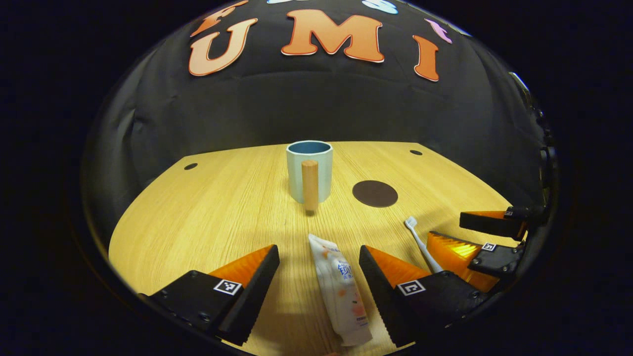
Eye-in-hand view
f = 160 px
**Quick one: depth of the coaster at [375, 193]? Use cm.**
approx. 31.9 centimetres

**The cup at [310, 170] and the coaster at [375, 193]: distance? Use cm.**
approx. 17.1 centimetres

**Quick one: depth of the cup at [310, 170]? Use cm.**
approx. 22.3 centimetres

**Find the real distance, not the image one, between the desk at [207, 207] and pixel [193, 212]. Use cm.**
approx. 4.0 centimetres

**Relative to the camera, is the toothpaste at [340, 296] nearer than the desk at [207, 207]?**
yes

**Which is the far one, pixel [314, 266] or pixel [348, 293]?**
pixel [314, 266]

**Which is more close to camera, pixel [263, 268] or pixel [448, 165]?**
pixel [263, 268]

